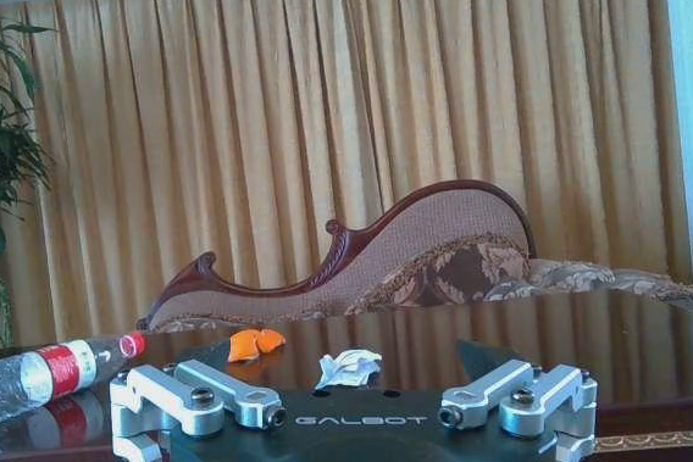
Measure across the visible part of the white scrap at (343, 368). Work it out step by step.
True size ≈ 6.9 cm
Edge pixels: (321, 370), (381, 366)
Size in the image = √((381 − 321)² + (370 − 366)²) = 60 px
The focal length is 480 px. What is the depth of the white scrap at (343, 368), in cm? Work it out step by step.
Depth = focal length × true size ÷ size in the image = 480 × 6.9 ÷ 60 = 55.2 cm
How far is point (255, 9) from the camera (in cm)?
253.6
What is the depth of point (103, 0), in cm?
257.4
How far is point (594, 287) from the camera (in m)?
1.285
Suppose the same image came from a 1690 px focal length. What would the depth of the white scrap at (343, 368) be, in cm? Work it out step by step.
Depth = focal length × true size ÷ size in the image = 1690 × 6.9 ÷ 60 = 194.3 cm
